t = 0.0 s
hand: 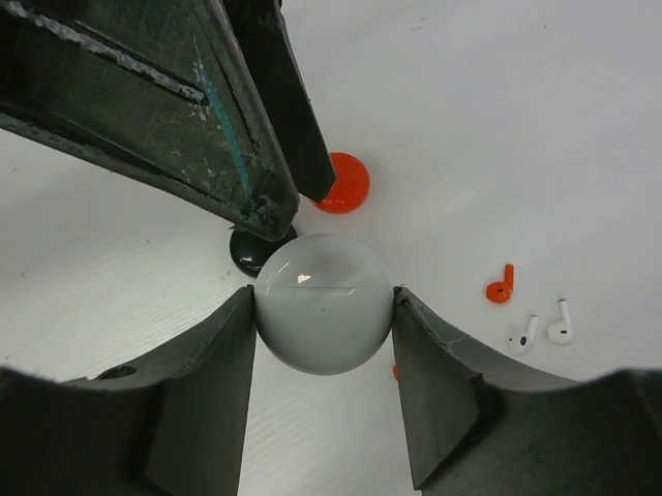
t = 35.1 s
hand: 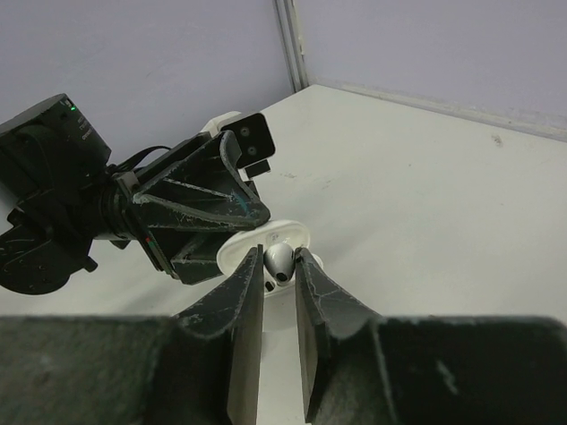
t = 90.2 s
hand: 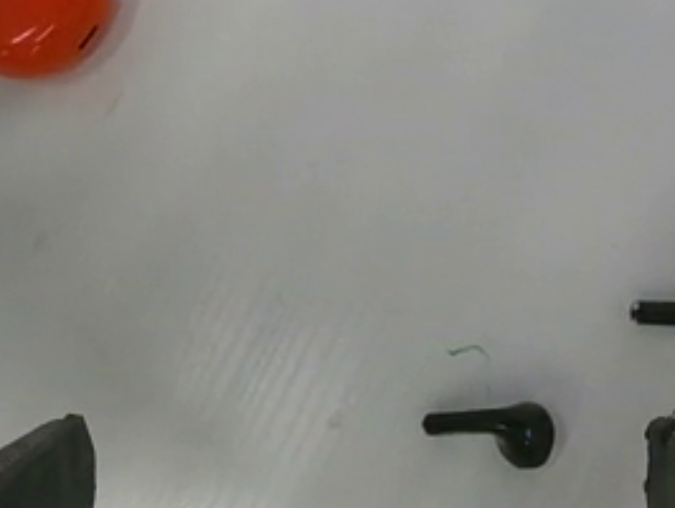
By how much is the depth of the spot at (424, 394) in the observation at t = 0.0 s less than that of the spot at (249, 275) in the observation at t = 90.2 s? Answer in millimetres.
169 millimeters
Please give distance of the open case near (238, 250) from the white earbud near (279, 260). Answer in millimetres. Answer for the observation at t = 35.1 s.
37 millimeters
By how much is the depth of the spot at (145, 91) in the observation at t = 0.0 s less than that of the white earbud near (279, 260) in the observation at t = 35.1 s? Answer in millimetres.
50 millimeters
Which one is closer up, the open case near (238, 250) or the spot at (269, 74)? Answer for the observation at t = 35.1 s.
The open case near (238, 250)
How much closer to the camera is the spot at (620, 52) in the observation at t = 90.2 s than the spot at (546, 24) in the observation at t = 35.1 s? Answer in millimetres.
138 millimeters
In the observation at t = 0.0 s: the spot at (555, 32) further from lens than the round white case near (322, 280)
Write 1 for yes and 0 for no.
1
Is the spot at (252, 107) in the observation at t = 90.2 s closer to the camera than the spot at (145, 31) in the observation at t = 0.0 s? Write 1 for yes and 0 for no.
0
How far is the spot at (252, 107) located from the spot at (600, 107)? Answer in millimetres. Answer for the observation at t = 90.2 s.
94 millimeters
